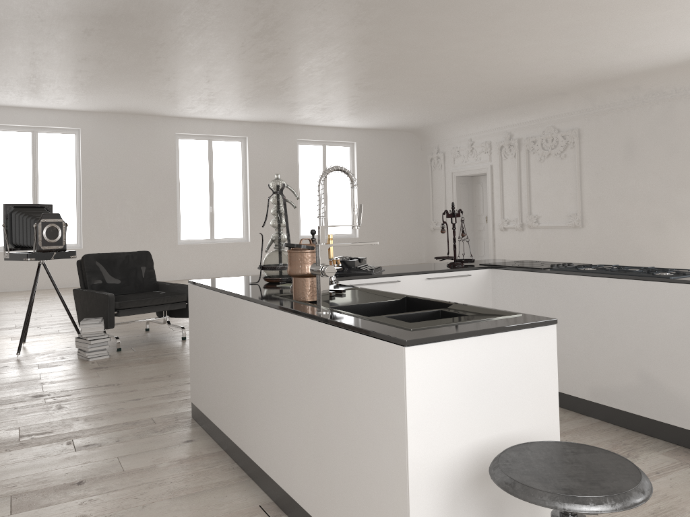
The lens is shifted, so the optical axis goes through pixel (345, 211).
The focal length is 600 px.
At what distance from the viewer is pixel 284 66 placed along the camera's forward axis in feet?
31.9

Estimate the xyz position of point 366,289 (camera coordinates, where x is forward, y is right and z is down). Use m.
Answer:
(3.03, 0.11, 0.40)

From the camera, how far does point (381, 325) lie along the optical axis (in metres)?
1.99

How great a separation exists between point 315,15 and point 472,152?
29.5ft

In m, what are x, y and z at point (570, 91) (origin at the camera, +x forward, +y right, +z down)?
(12.22, 4.62, -2.46)

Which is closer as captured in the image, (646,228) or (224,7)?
(224,7)

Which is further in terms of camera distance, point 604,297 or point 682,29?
point 682,29

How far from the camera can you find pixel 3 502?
8.89 ft

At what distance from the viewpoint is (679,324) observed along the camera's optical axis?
315 cm

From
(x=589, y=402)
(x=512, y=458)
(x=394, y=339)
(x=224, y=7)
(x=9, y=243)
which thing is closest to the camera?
(x=512, y=458)

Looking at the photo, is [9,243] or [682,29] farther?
[682,29]

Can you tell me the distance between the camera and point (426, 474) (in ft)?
5.77

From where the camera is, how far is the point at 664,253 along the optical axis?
11.0 meters

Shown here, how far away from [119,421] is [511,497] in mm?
2775

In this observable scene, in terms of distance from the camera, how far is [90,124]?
43.0ft

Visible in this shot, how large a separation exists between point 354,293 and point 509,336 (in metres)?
1.12

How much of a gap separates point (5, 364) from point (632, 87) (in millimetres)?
11129

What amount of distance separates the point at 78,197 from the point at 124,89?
3315 millimetres

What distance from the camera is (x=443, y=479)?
1789 millimetres

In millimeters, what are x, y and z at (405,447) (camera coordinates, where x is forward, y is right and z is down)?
(1738, 178, 691)

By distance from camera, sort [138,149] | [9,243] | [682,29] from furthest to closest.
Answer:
[138,149]
[682,29]
[9,243]

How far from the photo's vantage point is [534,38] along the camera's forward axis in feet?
28.1

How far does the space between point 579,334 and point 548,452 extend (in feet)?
7.36
